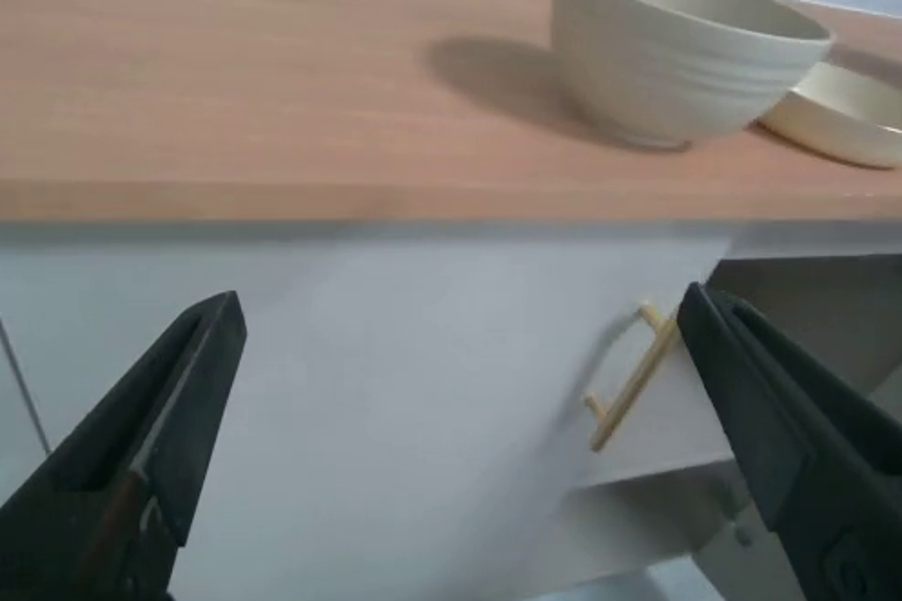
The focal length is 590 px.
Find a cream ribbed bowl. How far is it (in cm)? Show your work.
Location: (686, 62)
Edge pixels: (559, 73), (806, 73)
Apparent size = 806 - 559 = 247 px
True size: about 10.6 cm
Depth = focal length * true size / apparent size = 590 * 10.6 / 247 = 25.3 cm
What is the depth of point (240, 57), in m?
0.279
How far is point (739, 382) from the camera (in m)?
0.104
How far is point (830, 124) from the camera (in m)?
0.321
